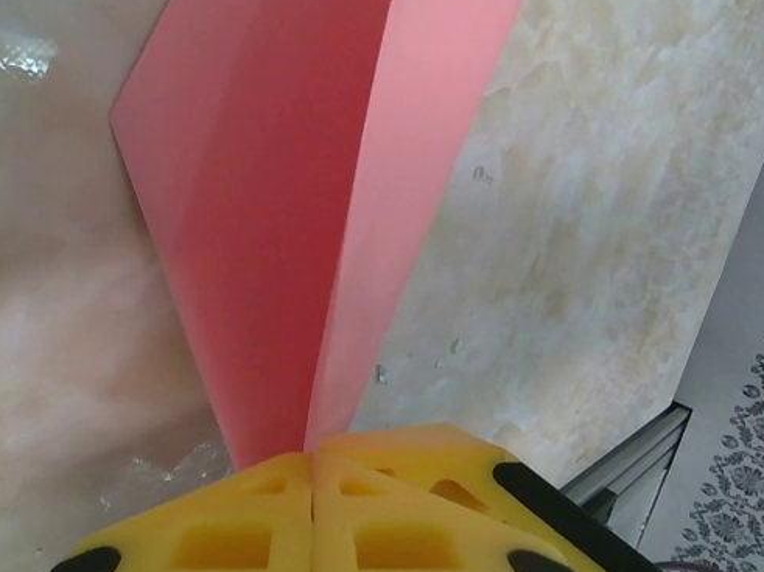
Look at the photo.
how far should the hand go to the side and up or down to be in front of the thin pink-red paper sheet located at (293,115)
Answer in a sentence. Correction is 4 mm left and 49 mm up.
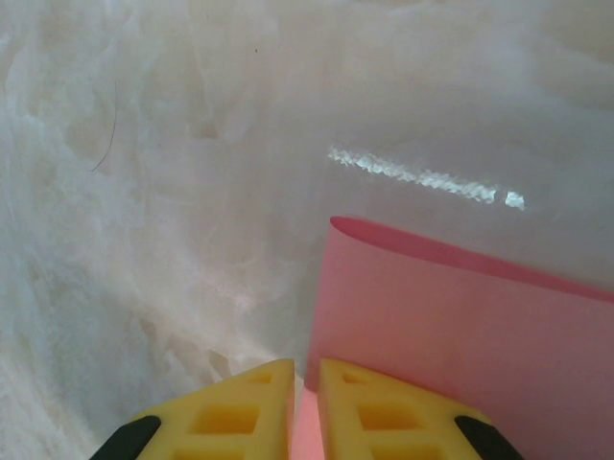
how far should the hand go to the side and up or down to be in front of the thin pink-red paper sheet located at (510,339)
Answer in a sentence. Correction is 36 mm right and 26 mm up.
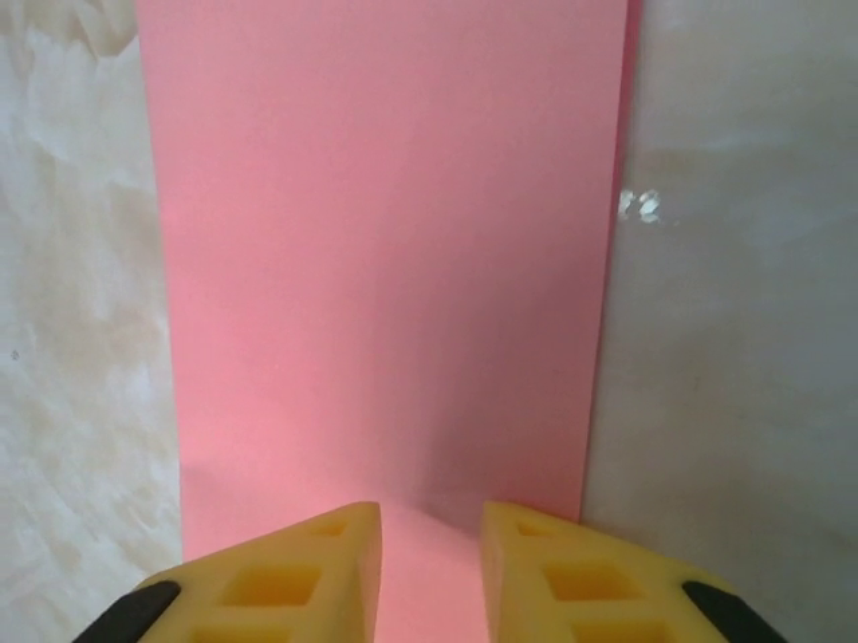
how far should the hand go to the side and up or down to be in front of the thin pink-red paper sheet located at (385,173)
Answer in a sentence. Correction is 8 mm left and 57 mm up.
